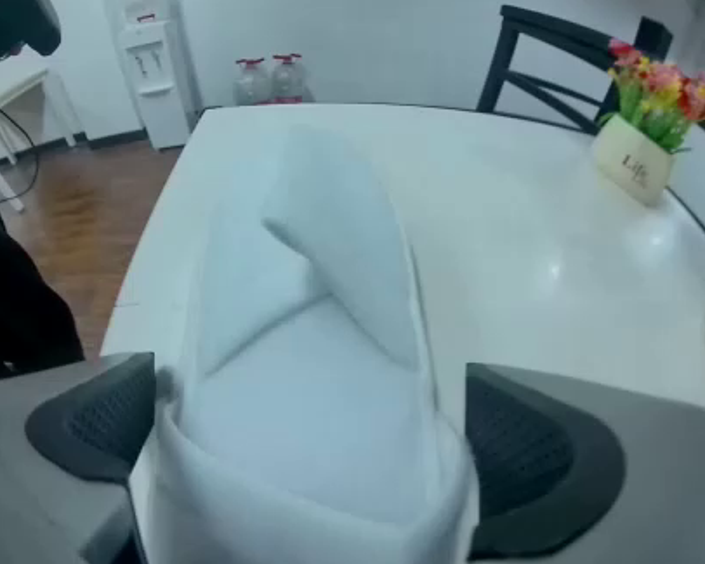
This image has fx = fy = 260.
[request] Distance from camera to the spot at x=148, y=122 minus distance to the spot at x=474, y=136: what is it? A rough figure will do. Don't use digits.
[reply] One hundred three centimetres.
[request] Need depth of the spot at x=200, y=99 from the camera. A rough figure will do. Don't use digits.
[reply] One hundred sixty-six centimetres.
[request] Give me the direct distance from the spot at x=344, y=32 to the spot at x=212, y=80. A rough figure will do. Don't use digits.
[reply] One hundred eighteen centimetres.
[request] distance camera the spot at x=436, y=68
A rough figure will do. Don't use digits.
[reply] Two hundred centimetres.
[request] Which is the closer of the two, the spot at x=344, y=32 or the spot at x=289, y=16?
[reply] The spot at x=289, y=16.
